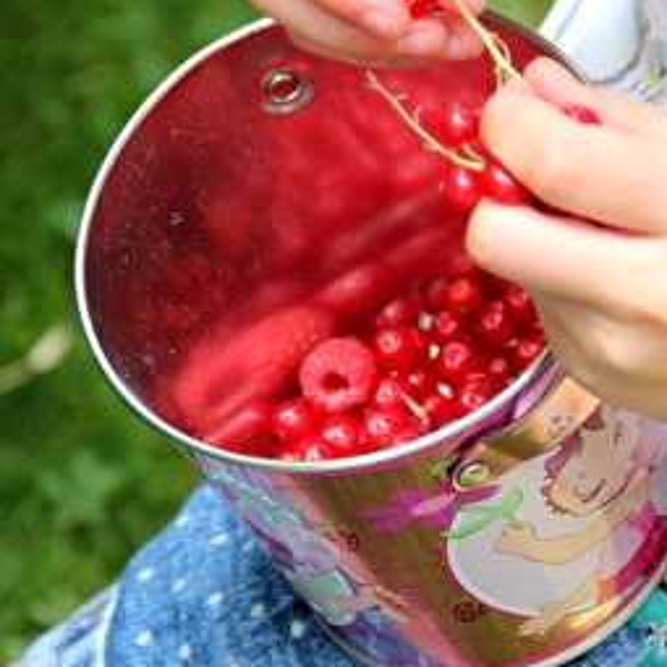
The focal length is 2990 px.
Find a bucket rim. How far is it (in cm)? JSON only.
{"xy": [278, 466], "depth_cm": 63.2}
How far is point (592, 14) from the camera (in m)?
0.796
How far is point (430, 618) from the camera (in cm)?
69.5
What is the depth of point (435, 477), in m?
0.640
